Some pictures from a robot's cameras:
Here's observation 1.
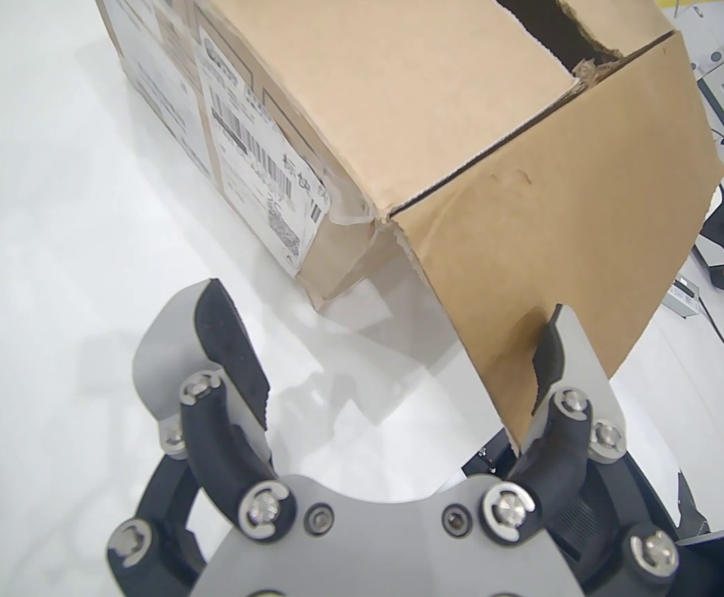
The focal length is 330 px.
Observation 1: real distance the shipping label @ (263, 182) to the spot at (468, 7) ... 115 millimetres.
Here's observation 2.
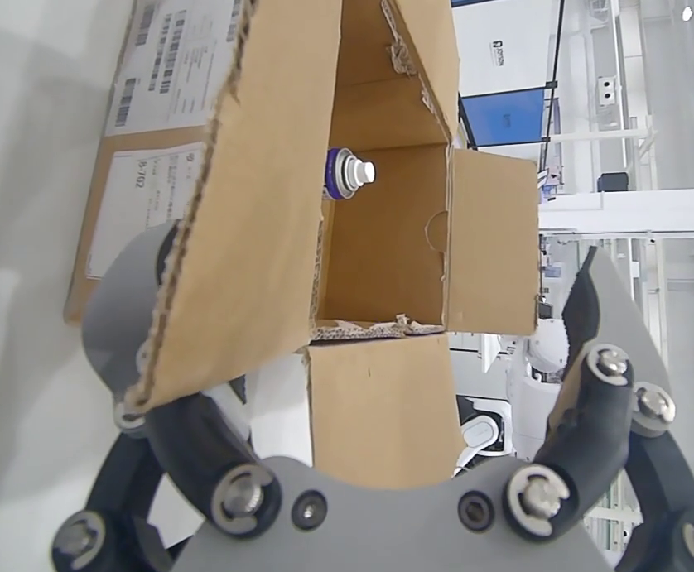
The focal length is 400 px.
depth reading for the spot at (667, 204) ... 4579 millimetres.
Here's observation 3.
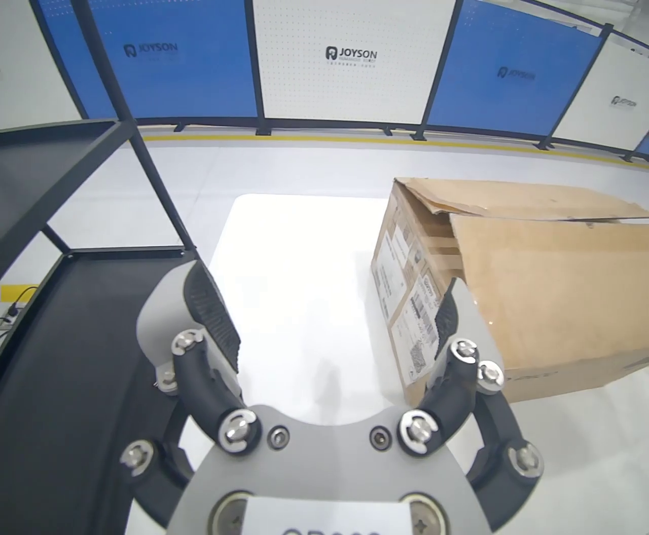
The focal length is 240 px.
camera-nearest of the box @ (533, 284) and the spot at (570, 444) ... The box @ (533, 284).
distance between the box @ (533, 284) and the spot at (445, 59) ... 2532 millimetres.
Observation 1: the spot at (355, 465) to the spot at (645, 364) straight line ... 1449 millimetres.
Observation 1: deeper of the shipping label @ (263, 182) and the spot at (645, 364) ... The spot at (645, 364).
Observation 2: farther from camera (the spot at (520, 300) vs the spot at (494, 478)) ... The spot at (520, 300).
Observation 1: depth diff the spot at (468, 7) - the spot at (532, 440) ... 40 millimetres.
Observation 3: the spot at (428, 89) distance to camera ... 2048 millimetres.
